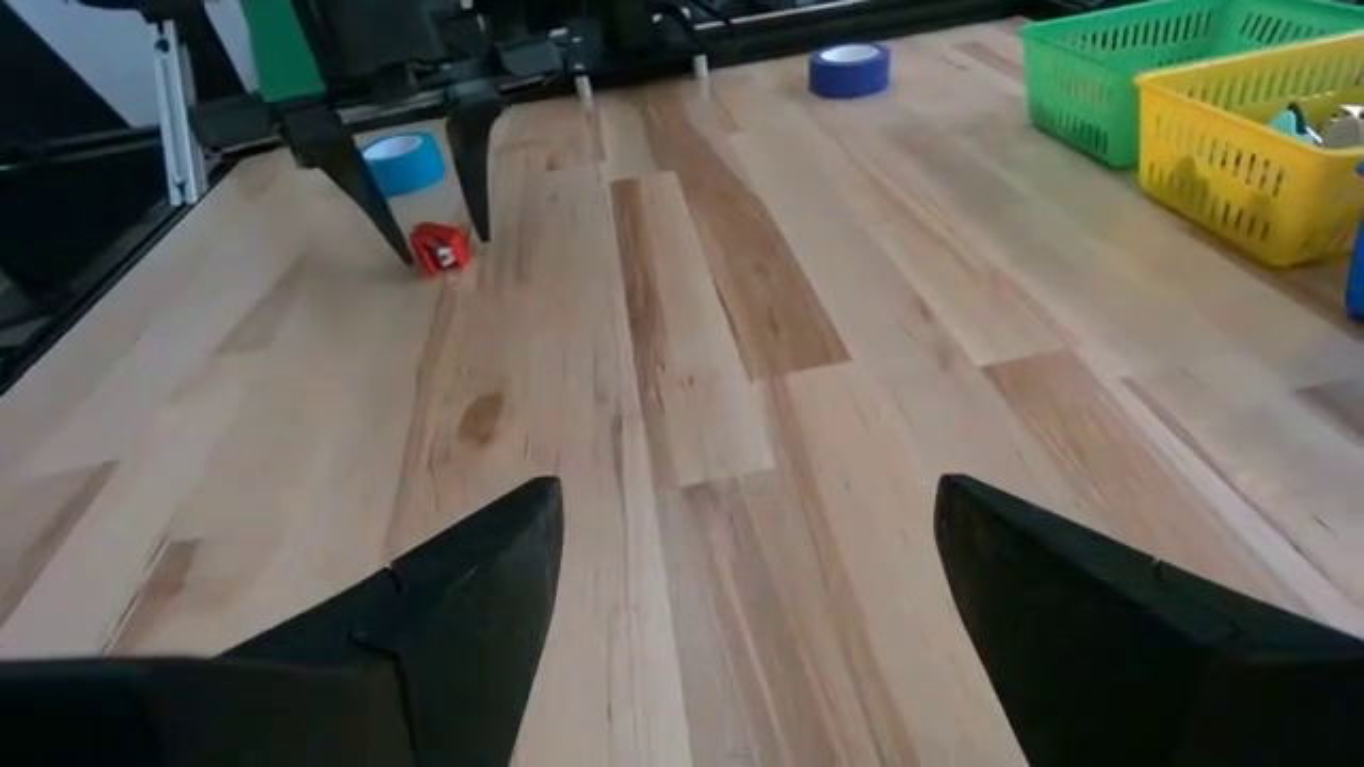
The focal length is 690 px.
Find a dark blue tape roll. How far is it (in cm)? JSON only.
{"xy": [849, 67], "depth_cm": 51.6}
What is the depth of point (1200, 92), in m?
0.336
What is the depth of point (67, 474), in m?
0.287
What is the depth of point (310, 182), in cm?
53.4
